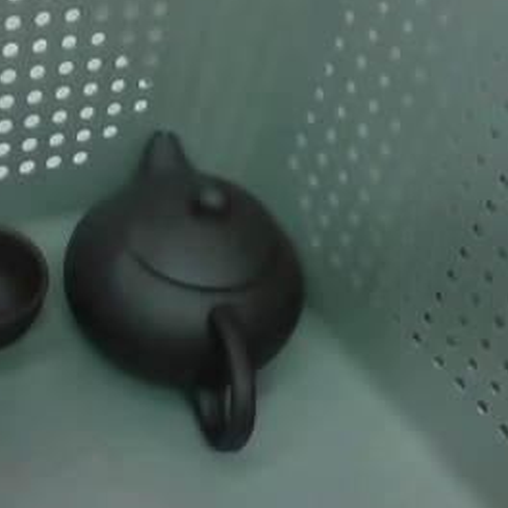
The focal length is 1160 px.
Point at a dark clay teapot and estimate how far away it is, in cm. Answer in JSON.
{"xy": [181, 272], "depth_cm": 38.3}
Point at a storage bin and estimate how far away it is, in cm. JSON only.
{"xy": [503, 474], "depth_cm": 38.0}
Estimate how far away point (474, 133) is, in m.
0.351
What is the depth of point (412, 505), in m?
0.390
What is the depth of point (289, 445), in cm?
39.8
